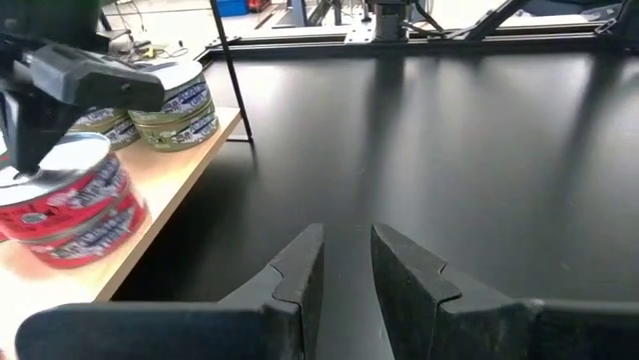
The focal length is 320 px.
### Any idea how far the spot at pixel (191,175) is from the spot at pixel (334,206)? [inches]
5.6 in

### Any idea how far the spot at pixel (122,214) is from the spot at pixel (120,43)? [inches]
177.0 in

### Any idea how far the spot at pixel (175,142) is from the spot at pixel (314,164)? [inches]
5.8 in

### How far away from the viewer does the spot at pixel (521,128) sit? [inches]
14.9 in

